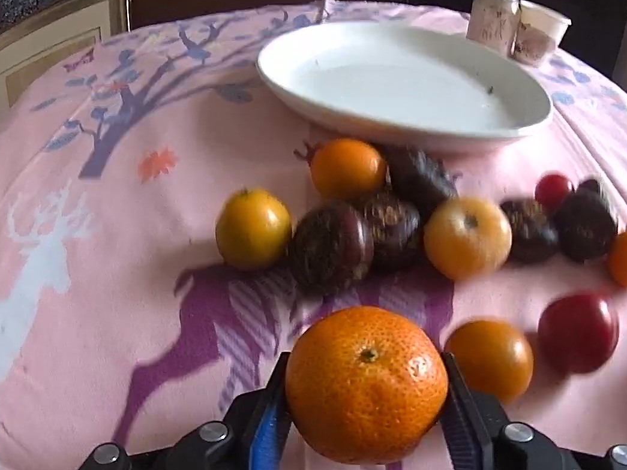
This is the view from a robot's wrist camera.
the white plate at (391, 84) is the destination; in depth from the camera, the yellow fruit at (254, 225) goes farther
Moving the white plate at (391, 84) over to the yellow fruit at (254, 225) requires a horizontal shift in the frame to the left.
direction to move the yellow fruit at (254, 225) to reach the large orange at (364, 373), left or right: right
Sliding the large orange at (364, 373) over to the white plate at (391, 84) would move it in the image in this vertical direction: up.
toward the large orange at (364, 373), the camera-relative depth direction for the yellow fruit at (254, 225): closer
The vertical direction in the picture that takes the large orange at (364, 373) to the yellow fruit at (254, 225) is up.
